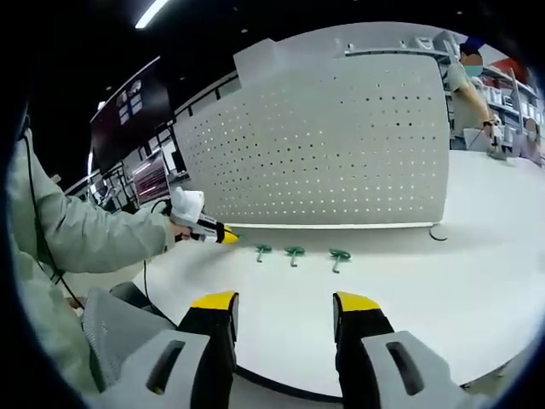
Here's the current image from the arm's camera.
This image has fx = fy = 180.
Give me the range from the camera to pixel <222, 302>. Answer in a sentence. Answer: It's about 86 mm away.
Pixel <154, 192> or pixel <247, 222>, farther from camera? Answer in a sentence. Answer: It's pixel <154, 192>.
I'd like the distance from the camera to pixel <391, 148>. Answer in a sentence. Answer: Its depth is about 285 mm.
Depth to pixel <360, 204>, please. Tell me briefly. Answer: About 368 mm.
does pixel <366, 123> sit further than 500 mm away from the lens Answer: no
